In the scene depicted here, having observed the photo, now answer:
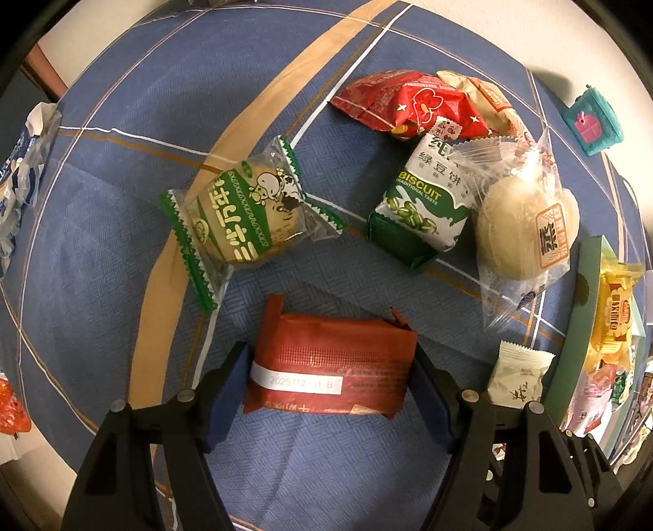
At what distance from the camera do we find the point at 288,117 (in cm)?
13.1

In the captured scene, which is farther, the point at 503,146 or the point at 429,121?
the point at 429,121

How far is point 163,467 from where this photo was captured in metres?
0.104

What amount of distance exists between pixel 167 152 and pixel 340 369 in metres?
0.162

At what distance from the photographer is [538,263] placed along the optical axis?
89 mm

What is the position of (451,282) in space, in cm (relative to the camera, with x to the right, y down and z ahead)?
(7.0, 0.1, 12.8)

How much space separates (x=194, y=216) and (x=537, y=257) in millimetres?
163

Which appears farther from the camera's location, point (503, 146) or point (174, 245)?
point (174, 245)

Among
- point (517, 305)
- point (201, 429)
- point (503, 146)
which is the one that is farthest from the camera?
point (517, 305)

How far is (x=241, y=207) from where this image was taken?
0.342ft

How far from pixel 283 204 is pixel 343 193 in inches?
1.48

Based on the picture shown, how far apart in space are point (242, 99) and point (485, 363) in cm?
23.1

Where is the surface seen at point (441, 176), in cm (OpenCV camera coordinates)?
(5.7, -5.1, 10.7)

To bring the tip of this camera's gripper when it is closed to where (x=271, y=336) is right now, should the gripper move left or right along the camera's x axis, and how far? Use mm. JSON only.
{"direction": "left", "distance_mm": 21}

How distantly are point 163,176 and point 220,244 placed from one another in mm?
77

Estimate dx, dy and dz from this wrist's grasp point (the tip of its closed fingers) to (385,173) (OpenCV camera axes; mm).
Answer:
(35, -96, 0)

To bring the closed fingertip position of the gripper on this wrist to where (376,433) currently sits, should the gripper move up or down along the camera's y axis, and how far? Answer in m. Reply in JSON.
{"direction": "down", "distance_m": 0.048}

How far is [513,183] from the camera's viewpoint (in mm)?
90

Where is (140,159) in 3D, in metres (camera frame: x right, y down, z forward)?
(-0.126, -0.083, 0.122)

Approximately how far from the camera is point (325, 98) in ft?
0.440

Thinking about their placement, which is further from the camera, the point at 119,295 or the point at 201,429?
the point at 119,295

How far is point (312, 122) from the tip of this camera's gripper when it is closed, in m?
0.131

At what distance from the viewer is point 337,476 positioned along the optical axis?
0.370ft

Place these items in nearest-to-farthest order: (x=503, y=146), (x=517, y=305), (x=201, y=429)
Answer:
(x=201, y=429), (x=503, y=146), (x=517, y=305)

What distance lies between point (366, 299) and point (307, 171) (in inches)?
2.95

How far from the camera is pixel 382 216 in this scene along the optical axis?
10.7 centimetres

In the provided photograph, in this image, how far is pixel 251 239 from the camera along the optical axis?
4.07 inches
